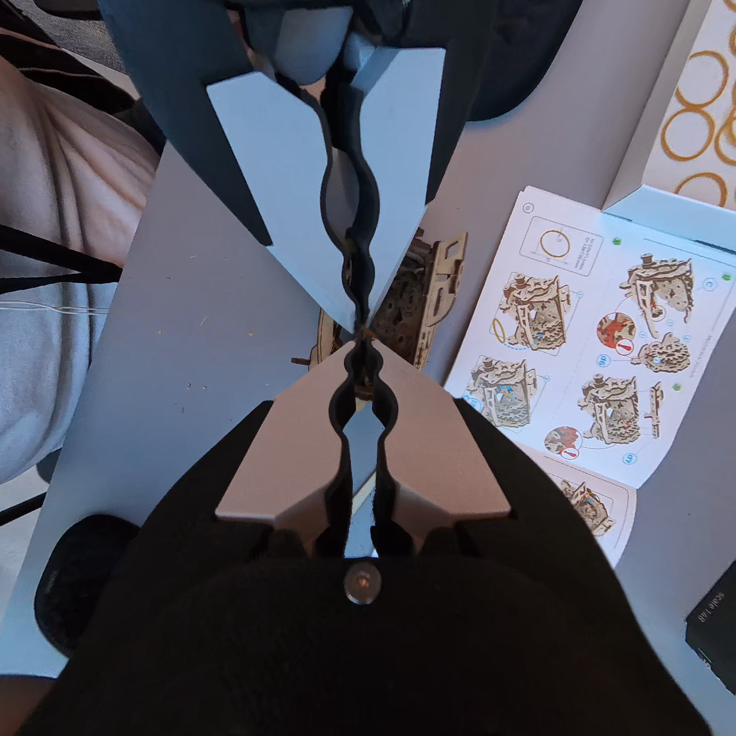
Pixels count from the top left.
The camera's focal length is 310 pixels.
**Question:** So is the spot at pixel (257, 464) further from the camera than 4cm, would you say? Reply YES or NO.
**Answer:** YES

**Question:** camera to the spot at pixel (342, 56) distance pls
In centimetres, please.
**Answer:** approximately 9.6cm

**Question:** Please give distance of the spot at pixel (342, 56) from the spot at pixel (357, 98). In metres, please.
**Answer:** approximately 0.028m

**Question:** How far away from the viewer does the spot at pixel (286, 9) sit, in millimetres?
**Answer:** approximately 68mm

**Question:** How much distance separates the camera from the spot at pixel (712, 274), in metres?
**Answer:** approximately 0.185m

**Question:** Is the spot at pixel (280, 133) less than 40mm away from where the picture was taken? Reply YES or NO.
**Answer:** NO

